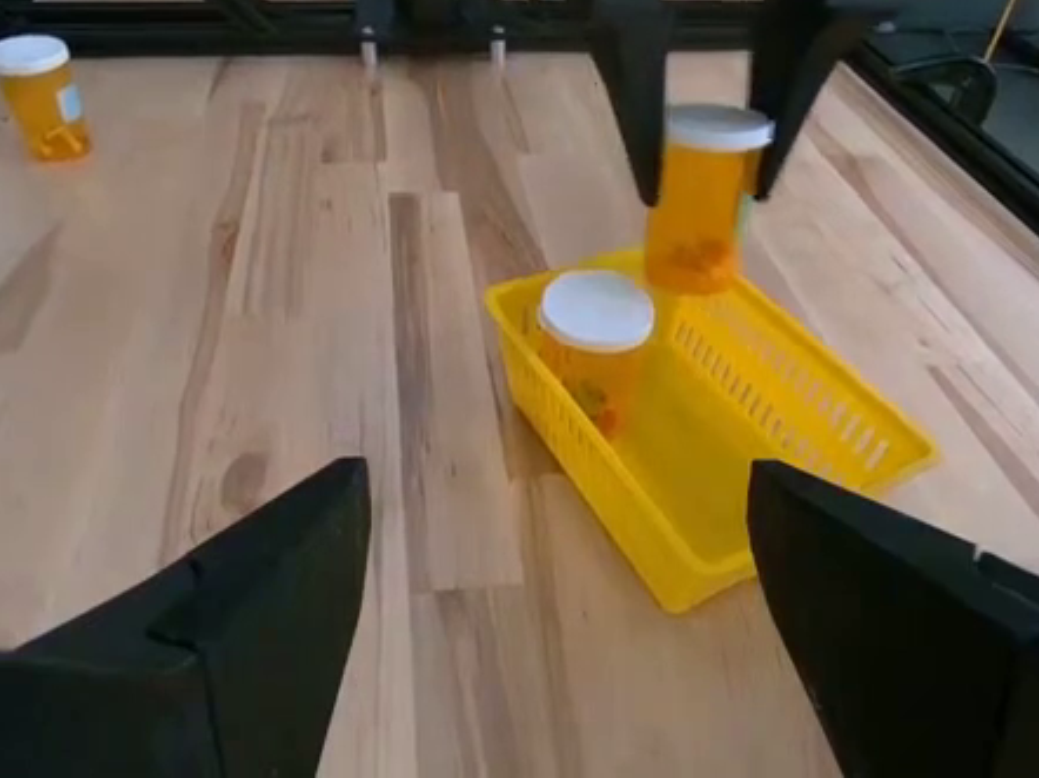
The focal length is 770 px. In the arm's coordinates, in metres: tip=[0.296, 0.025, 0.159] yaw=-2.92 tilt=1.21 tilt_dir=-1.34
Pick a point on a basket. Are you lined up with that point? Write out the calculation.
Basket: pixel (692, 454)
Where the gripper would land, going straight down: below the image
Error right in the image ≈ 0.074 m
Error up in the image ≈ 0.157 m
Image right, in the arm's axes = (cos(yaw), sin(yaw)) = (cos(-2.92), sin(-2.92)) = (-0.976, -0.220)
Image up, in the arm's axes = (-sin(yaw), cos(yaw)) = (0.220, -0.976)
Move = error right * image right + error up * image up = 0.074 * (-0.976, -0.220) + 0.157 * (0.220, -0.976) = (-0.038, -0.170) m
New position = tip + move = (0.296, 0.025) + (-0.038, -0.170) = (0.258, -0.145) m
Length of the move = sqrt((-0.038)^2 + (-0.170)^2) = 0.174 m
Lined up (within 0.02 m)? 0.174 >= 0.02, so no
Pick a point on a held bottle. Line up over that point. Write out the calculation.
Held bottle: pixel (701, 198)
Where the gripper would land, going straight down: below the image
Error right in the image ≈ 0.063 m
Error up in the image ≈ 0.181 m
Image right, in the arm's axes = (cos(yaw), sin(yaw)) = (cos(-2.92), sin(-2.92)) = (-0.976, -0.220)
Image up, in the arm's axes = (-sin(yaw), cos(yaw)) = (0.220, -0.976)
Move = error right * image right + error up * image up = 0.063 * (-0.976, -0.220) + 0.181 * (0.220, -0.976) = (-0.022, -0.191) m
New position = tip + move = (0.296, 0.025) + (-0.022, -0.191) = (0.274, -0.166) m
Length of the move = sqrt((-0.022)^2 + (-0.191)^2) = 0.192 m
Already lined up (within 0.02 m)? 0.192 >= 0.02, so no
